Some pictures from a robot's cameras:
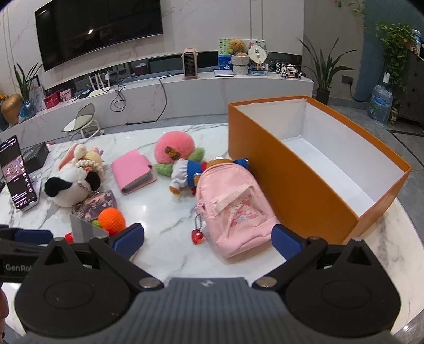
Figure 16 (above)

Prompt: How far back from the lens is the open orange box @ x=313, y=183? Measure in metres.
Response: 0.202 m

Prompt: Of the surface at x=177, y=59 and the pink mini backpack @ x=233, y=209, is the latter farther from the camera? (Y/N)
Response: N

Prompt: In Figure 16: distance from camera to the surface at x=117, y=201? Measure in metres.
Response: 0.342 m

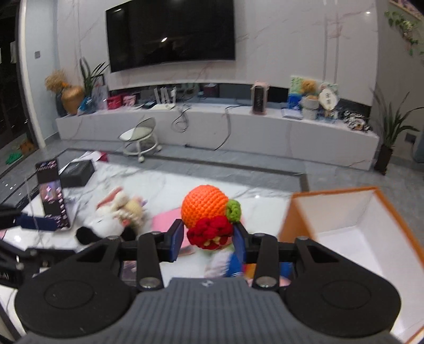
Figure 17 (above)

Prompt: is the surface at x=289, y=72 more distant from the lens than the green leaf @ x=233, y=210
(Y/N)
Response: Y

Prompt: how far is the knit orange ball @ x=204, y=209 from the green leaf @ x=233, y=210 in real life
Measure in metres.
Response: 0.019 m

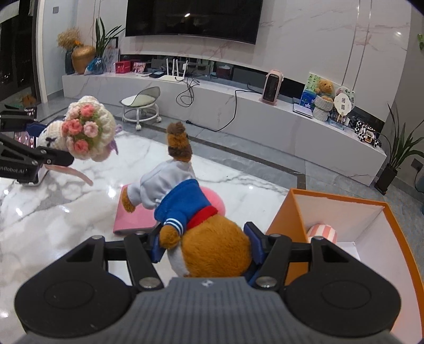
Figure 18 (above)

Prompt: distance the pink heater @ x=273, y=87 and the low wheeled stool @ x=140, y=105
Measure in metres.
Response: 0.917 m

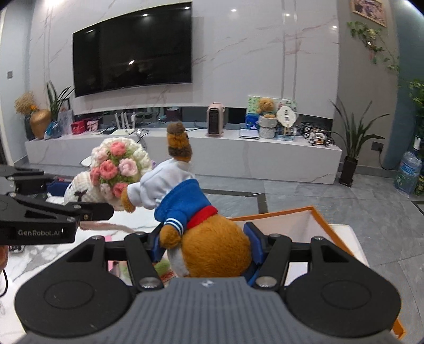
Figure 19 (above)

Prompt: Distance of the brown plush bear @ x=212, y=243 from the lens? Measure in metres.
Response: 0.107 m

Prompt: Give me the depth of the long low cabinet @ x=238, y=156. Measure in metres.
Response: 1.438 m

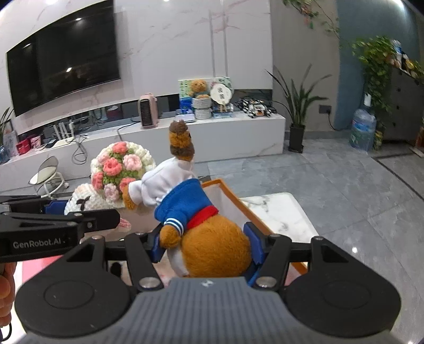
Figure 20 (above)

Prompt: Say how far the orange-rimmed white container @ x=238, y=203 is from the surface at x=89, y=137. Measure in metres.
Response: 1.479 m

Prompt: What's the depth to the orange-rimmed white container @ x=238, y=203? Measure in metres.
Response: 0.272 m

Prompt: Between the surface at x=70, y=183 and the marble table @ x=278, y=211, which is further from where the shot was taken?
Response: the surface at x=70, y=183

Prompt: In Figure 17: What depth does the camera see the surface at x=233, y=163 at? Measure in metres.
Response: 1.394 m

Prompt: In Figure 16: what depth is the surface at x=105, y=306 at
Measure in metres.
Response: 0.041 m

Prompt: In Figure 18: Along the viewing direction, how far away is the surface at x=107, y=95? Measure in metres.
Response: 1.689 m

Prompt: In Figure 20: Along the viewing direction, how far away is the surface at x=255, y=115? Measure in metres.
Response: 1.419 m

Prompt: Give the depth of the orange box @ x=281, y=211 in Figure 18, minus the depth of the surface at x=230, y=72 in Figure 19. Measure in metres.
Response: -1.138 m

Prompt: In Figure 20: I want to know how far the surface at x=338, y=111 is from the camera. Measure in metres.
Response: 1.668 m

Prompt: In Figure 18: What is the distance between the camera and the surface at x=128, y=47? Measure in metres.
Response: 1.579 m

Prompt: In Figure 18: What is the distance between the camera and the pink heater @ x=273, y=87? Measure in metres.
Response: 1.149 m

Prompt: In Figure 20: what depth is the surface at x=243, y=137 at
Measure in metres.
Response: 1.430 m

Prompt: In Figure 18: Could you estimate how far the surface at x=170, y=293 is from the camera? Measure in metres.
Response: 0.051 m

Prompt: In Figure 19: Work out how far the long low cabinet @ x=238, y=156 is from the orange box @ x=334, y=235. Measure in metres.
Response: 1.199 m

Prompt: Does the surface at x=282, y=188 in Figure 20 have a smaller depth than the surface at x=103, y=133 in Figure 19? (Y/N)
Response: Y

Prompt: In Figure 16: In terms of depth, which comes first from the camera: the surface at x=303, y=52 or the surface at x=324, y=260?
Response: the surface at x=324, y=260

